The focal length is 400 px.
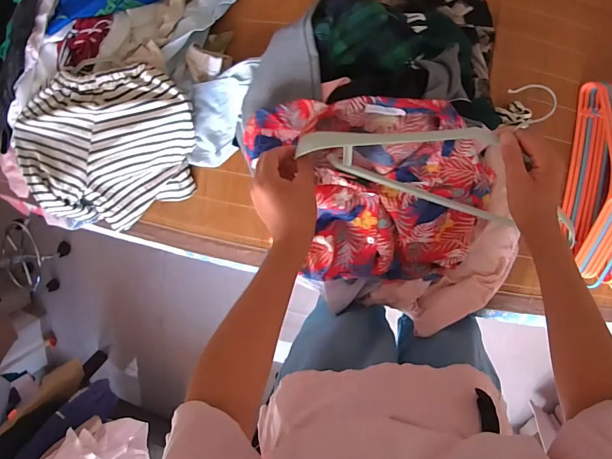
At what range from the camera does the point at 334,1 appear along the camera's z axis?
52.7cm

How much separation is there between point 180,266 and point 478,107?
113.7cm

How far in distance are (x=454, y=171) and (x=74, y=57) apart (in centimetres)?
73.0

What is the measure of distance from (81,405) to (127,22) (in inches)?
40.12

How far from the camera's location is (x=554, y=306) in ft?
1.151

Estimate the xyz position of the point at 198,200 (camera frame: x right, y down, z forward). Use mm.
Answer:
(-219, -57, 801)

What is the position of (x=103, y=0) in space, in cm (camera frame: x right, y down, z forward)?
(-42.0, -43.0, 62.9)

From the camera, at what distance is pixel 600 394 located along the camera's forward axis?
0.294m

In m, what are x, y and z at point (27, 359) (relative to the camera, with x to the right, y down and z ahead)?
(-1.104, 0.512, 1.236)

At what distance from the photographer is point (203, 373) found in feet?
1.201

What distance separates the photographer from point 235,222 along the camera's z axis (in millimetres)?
806

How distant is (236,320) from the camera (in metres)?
0.392

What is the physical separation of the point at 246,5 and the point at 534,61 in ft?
1.889

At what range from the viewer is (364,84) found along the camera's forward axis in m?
0.529

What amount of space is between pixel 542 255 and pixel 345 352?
0.325 m

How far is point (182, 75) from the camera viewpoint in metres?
0.705

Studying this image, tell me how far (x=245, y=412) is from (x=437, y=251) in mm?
409

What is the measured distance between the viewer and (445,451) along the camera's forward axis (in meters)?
0.287
